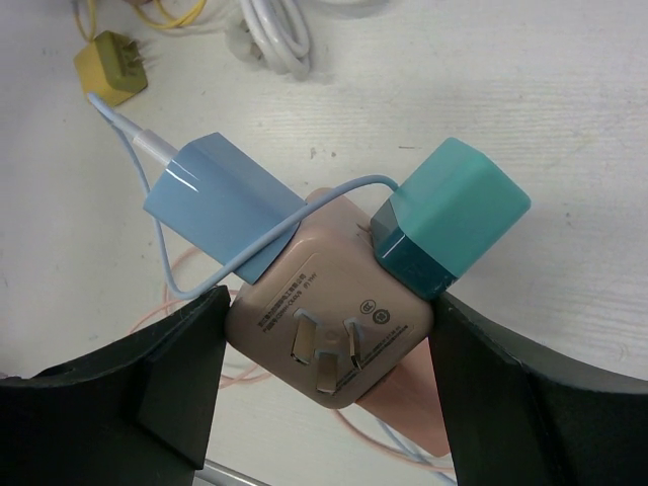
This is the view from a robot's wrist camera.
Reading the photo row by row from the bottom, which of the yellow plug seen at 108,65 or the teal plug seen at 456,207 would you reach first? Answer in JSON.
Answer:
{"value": "the teal plug"}
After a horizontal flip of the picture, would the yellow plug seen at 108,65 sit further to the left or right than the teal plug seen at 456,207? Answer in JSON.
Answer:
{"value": "right"}
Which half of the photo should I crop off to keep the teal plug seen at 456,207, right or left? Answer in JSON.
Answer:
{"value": "left"}
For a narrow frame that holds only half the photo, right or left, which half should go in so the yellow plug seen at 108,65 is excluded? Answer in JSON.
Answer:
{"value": "right"}
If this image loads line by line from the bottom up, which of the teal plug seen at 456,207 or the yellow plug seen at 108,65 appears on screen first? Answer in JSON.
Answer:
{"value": "the teal plug"}
